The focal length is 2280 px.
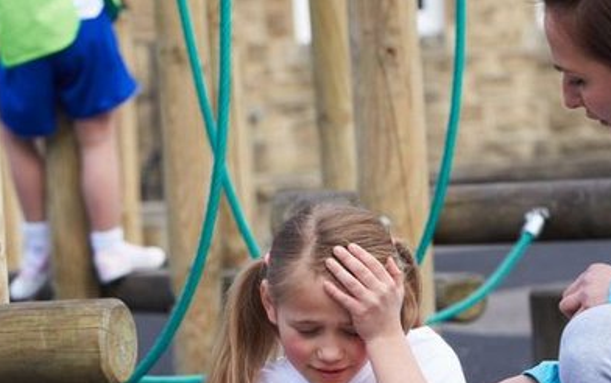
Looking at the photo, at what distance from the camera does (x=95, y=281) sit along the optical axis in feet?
22.8

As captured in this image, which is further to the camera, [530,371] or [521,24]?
[521,24]

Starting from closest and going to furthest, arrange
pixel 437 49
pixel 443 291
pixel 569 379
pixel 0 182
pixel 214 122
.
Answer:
pixel 569 379
pixel 0 182
pixel 214 122
pixel 443 291
pixel 437 49

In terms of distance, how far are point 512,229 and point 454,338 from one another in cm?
206

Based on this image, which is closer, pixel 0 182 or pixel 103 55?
pixel 0 182

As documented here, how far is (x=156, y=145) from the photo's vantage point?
672 inches

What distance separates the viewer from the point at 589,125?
57.6ft

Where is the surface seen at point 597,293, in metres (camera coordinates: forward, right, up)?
(3.14, 0.40, -0.14)

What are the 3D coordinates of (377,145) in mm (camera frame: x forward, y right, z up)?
(5658, 180, 114)

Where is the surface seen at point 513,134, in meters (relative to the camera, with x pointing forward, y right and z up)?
(17.58, 1.60, 0.44)

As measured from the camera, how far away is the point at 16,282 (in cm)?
725

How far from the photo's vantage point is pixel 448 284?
22.0 ft

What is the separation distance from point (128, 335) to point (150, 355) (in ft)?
2.56

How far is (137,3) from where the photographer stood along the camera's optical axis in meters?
17.5

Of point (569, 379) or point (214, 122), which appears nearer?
point (569, 379)

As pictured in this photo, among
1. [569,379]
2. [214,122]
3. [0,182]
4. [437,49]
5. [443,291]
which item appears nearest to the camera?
[569,379]

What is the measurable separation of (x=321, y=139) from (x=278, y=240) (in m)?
3.94

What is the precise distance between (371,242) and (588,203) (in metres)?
2.83

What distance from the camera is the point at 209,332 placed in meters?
6.44

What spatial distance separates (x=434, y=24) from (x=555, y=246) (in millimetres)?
5371

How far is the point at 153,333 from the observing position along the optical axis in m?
8.63

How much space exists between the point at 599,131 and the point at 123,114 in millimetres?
10387

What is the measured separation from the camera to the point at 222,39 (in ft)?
15.0
